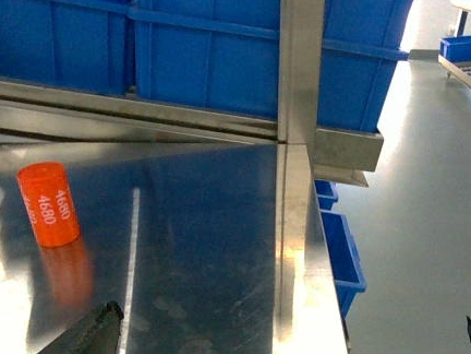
Q: Roughly how long would you say the orange capacitor near (44, 185) is?
A: I'd say 93 millimeters.
